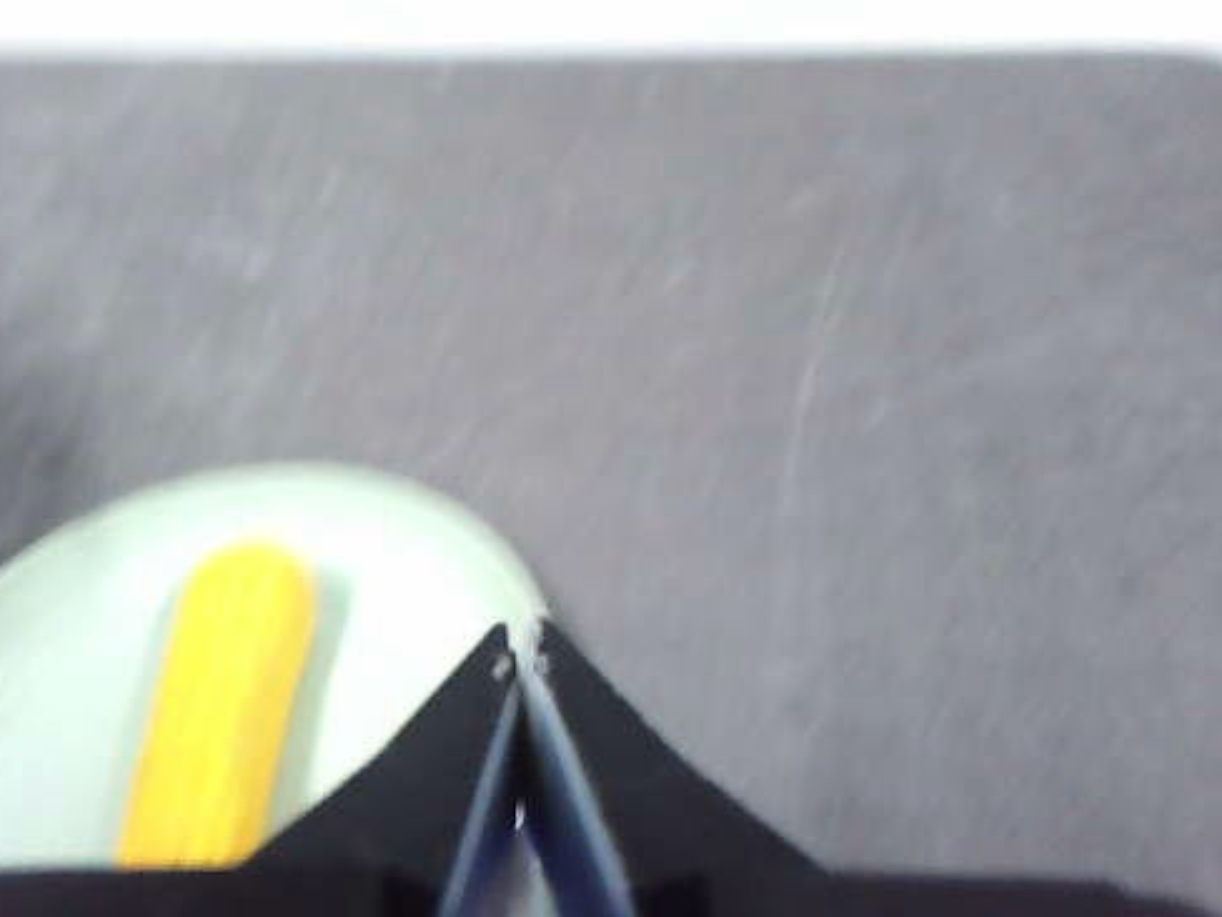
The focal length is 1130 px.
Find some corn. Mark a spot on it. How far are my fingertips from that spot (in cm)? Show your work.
Where the fingertips would meet: at (522, 650), depth ≈ 13.4 cm
Corn: at (244, 612), depth ≈ 33.8 cm
Ahead = object depth − fingertip depth = 33.8 − 13.4 = 20.4 cm
Right of the fingertips ≈ -8.3 cm
Down from the fingertips ≈ 2.8 cm
Straight-line distance = √(ahead² + right² + down²) = √(20.4² + (-8.3)² + 2.8²) = 22.2 cm
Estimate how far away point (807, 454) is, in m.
0.442
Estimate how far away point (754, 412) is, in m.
0.464
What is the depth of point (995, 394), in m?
0.464
